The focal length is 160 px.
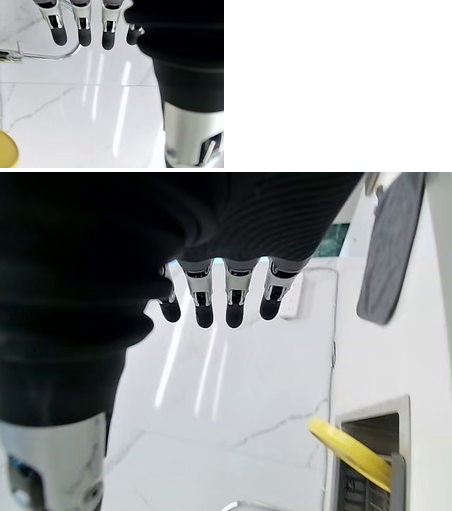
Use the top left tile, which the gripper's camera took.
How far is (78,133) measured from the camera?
0.894m

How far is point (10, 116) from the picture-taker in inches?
28.67

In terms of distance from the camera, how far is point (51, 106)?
30.93 inches

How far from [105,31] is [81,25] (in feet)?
0.082

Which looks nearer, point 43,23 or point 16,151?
point 16,151

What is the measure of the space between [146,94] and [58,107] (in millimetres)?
510

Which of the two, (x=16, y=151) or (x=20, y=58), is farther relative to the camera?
(x=20, y=58)

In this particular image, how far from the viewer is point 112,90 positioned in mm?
886

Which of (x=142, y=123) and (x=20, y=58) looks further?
(x=142, y=123)

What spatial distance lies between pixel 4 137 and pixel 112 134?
607 mm

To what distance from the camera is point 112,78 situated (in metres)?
0.865

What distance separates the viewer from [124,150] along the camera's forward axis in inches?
41.89

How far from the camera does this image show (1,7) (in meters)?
0.590

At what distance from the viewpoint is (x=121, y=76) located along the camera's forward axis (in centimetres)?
87.9

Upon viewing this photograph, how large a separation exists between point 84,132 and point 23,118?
31.4 cm

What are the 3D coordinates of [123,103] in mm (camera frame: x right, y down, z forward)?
(64, 111, 942)

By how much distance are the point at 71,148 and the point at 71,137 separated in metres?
0.073

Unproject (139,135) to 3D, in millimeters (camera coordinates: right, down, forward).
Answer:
(173, 329, 1068)

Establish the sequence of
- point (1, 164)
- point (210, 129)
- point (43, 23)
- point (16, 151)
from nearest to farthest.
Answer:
point (210, 129) < point (1, 164) < point (16, 151) < point (43, 23)

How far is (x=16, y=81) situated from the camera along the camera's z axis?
690 millimetres

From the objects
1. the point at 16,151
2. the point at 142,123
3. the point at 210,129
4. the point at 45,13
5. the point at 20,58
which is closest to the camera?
the point at 210,129

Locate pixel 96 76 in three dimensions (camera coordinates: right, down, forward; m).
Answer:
(-0.080, -0.038, 0.824)

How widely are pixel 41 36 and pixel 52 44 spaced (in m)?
0.054
